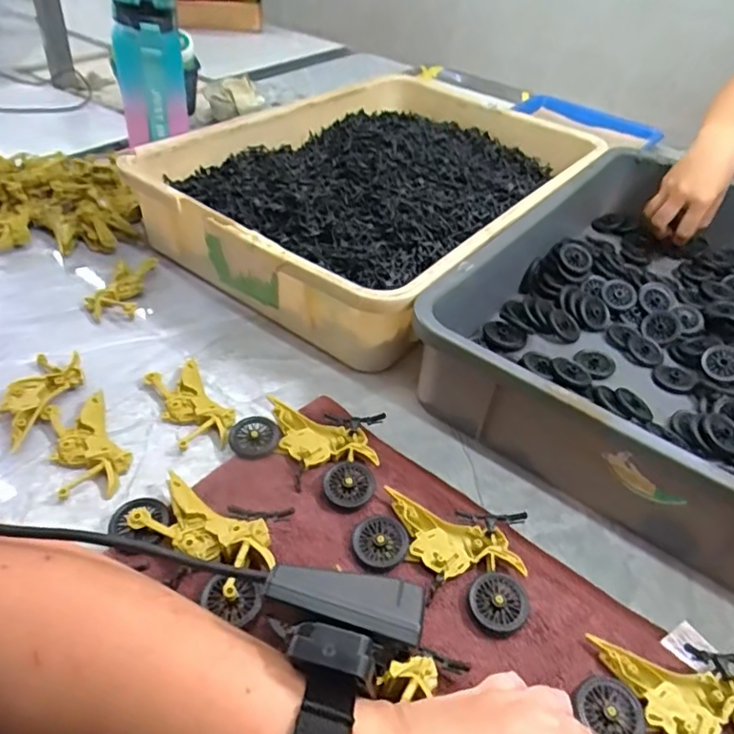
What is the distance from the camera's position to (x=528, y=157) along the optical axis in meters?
0.83

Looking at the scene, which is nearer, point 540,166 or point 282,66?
point 540,166

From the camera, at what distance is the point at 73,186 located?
2.143 feet

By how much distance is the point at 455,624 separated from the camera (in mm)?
364

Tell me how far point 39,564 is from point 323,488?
212 mm

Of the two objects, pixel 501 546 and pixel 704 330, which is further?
pixel 704 330

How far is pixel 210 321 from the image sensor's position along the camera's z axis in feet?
1.87

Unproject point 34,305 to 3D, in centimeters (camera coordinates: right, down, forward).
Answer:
(-31.5, -5.8, 55.6)

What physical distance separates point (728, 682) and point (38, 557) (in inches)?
14.87

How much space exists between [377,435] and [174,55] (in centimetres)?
56.2

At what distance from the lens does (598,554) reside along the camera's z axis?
0.42m

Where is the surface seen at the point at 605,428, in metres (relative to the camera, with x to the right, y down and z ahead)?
(0.161, 0.042, 0.396)

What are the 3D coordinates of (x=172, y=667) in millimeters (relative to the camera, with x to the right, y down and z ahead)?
(-76, 118, 229)

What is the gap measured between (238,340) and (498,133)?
20.84 inches

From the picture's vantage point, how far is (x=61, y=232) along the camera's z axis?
63.4 centimetres

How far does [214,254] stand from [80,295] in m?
0.13

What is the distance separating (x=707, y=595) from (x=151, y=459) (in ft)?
1.34

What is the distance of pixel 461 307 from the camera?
1.680 ft

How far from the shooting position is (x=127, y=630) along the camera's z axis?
234 millimetres

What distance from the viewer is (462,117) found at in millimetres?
854

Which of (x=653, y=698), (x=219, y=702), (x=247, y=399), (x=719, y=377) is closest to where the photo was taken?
(x=219, y=702)

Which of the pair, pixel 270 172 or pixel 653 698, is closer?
pixel 653 698

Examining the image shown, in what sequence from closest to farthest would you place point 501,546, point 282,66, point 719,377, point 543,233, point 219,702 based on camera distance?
point 219,702
point 501,546
point 719,377
point 543,233
point 282,66
